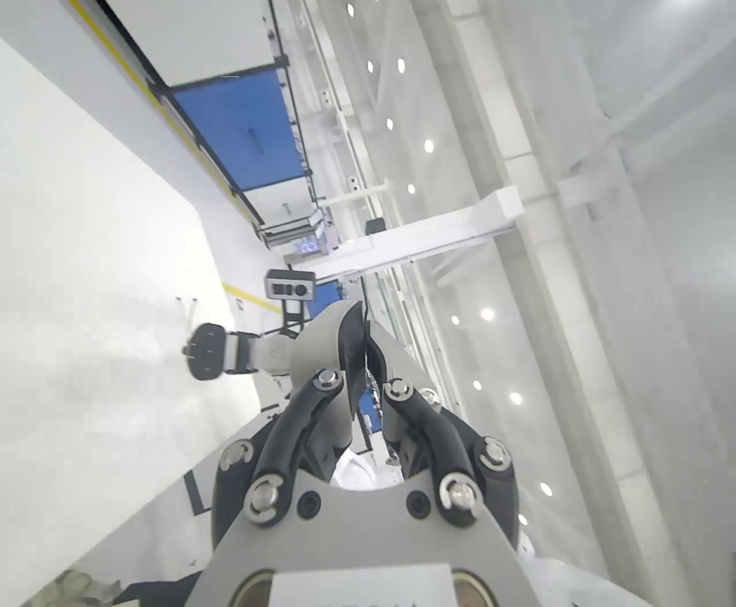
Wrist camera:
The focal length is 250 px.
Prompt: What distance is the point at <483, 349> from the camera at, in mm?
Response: around 3988 mm

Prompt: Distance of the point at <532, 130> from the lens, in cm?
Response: around 297.8 cm

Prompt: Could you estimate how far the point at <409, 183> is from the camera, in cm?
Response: around 435.9 cm

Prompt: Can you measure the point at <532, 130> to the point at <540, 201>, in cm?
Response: around 86.2 cm

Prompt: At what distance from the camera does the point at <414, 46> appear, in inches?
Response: around 131.9 in

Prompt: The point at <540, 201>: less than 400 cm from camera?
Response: yes

